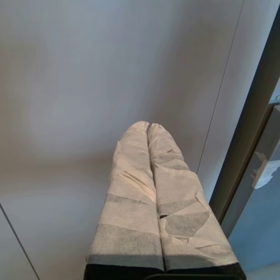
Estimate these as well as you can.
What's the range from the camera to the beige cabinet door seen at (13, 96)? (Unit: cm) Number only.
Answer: 44.2
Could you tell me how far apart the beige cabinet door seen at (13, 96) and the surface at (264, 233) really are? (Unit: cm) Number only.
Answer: 79.5
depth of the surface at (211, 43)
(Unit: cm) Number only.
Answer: 48.7
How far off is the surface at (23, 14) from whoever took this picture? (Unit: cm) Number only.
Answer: 37.0
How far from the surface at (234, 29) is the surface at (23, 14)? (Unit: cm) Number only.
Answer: 31.3
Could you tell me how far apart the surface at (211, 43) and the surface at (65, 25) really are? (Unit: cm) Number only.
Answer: 23.0
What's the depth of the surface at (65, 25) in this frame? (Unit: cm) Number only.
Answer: 39.5
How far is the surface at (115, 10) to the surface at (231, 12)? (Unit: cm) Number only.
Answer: 17.8
